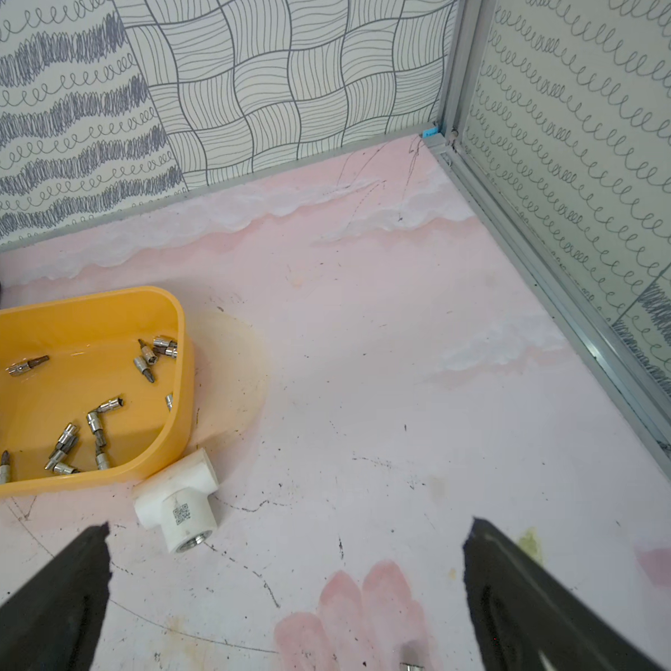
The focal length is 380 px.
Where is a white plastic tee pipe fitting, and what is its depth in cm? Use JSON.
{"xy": [173, 495], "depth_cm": 28.3}
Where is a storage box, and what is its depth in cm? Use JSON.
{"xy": [88, 331], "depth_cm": 39.2}
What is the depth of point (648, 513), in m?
0.267
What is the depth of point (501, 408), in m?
0.318
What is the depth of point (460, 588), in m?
0.260
